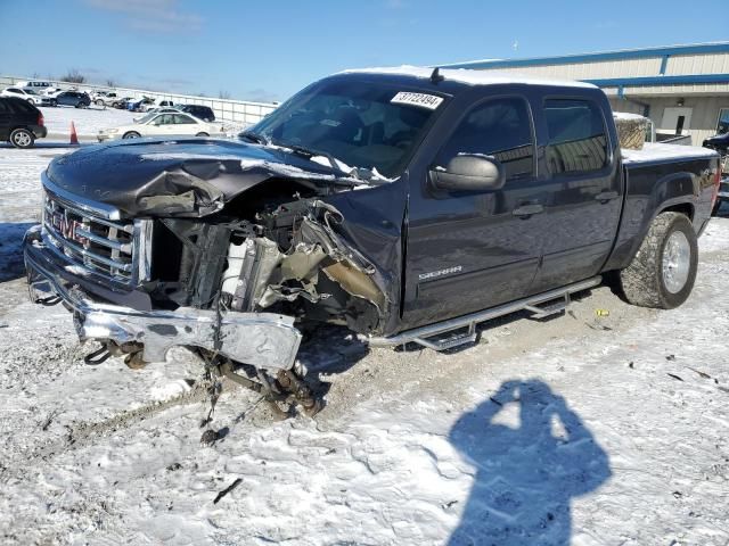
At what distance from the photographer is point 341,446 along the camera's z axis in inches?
123

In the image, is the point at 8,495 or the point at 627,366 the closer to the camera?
the point at 8,495

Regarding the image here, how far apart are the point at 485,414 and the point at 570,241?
1.63 metres

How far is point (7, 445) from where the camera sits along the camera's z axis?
296 cm

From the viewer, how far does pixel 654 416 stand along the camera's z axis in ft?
12.0

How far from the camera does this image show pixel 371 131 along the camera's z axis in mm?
3746

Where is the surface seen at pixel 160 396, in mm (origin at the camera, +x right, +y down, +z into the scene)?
(-1258, 760, 3504)

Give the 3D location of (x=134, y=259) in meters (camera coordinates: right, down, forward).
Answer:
(-1.11, -0.06, 2.75)

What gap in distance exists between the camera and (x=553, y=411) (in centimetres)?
365

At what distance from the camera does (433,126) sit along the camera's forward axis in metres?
3.51

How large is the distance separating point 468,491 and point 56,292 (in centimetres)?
242

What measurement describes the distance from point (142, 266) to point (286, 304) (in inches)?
33.9

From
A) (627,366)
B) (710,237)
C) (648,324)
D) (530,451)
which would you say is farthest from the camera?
(710,237)

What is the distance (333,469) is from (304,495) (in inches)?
9.6

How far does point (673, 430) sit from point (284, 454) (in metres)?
2.37

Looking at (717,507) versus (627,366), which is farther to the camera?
(627,366)

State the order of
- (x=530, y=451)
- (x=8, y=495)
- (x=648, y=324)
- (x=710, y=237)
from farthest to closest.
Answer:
(x=710, y=237)
(x=648, y=324)
(x=530, y=451)
(x=8, y=495)

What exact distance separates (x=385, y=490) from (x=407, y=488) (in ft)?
0.36

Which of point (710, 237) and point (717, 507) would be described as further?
point (710, 237)

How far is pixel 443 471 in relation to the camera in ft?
9.70

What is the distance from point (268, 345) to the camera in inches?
112

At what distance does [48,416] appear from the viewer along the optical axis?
3.22 meters

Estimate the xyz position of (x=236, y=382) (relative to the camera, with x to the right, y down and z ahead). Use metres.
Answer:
(-0.77, 0.66, 3.44)
